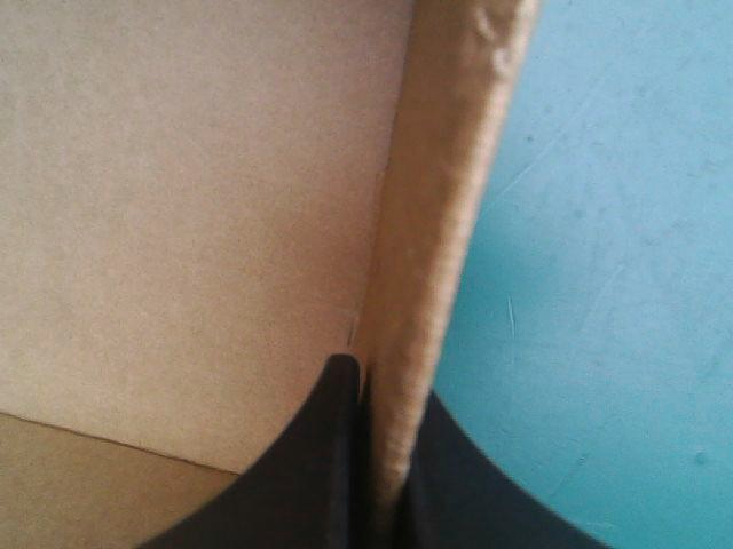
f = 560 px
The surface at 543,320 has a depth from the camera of 17.8 cm.
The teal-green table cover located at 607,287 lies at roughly 17.3 cm from the camera.
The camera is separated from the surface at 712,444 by 17.8 cm.
